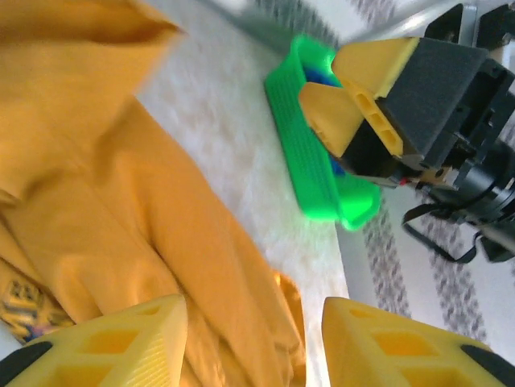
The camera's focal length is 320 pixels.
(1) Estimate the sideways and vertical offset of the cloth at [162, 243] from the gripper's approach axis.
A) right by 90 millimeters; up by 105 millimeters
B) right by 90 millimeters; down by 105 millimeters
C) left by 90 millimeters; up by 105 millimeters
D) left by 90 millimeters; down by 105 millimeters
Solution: D) left by 90 millimeters; down by 105 millimeters
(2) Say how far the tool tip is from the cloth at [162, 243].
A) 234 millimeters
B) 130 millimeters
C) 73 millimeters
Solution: A) 234 millimeters
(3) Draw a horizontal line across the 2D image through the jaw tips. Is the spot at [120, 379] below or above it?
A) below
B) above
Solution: A) below
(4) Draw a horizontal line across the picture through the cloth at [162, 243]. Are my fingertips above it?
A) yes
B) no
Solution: B) no
